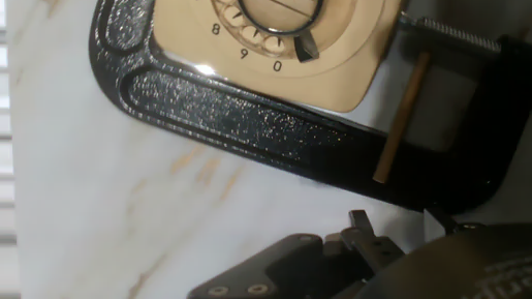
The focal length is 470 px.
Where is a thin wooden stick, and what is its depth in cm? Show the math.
Location: (405, 109)
Edges: (379, 182), (426, 52)
Size in the image = sqrt((426 - 379)^2 + (182 - 52)^2) = 138 px
Real size ≈ 8.9 cm
Distance = focal length * real size / size in the image = 470 * 8.9 / 138 = 30.3 cm
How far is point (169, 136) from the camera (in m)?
0.298
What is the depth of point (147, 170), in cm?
30.5
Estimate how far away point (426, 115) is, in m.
0.310
